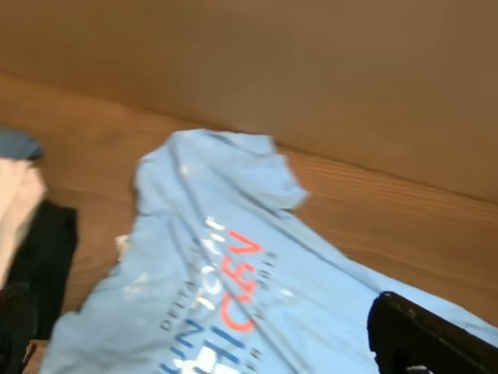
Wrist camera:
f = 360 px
How big is the sideways gap from the hand to the black garment at column 40, row 268, and which way? Reply in plain English.
20.6 centimeters left or so.

How far are the fingers' ends from the light blue T-shirt at column 231, row 297? Reply in plain English.
About 43.7 centimeters straight-line.

Compute the distance along the gripper's forward axis from the finger tips to the black garment at column 40, row 268. Reply in plain English.
27.7 centimeters.

